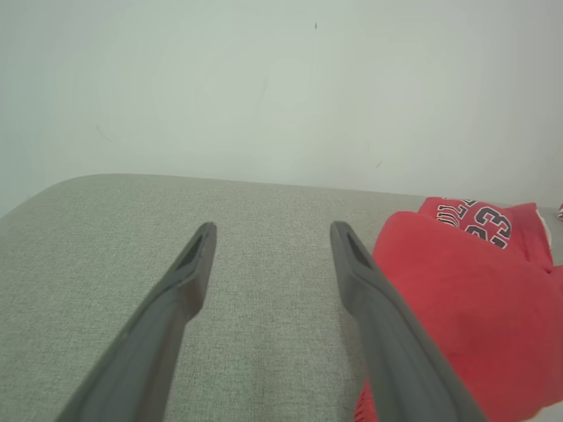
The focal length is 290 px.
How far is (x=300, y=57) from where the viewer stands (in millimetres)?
538

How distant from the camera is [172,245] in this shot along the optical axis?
0.288 meters

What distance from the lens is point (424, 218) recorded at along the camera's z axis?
0.227 m

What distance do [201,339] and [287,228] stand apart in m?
0.165

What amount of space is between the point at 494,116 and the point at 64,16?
2.804 ft

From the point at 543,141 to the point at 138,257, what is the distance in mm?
853

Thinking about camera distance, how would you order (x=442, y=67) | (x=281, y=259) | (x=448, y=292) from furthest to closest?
(x=442, y=67)
(x=281, y=259)
(x=448, y=292)

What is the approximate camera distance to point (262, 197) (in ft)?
1.331

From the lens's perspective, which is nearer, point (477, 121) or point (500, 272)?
point (500, 272)

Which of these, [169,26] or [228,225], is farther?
[169,26]

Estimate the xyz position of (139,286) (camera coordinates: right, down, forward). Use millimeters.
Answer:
(-123, 65, 238)

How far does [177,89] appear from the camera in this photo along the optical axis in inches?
21.36

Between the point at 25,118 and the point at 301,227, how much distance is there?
1.990 feet

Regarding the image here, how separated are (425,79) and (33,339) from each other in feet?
2.289

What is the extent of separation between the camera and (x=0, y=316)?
200 millimetres

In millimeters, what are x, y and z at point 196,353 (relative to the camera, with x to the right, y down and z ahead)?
(-61, 101, 195)

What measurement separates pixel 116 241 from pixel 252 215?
0.153 m

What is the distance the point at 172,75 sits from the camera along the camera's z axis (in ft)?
1.743

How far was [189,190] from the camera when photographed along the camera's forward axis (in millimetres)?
402

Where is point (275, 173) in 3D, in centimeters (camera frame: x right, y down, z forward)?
(-1.2, -8.4, 63.2)

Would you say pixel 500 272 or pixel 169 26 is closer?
pixel 500 272

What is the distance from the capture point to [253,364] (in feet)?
0.634

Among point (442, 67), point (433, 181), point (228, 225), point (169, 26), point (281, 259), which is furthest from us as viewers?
point (433, 181)
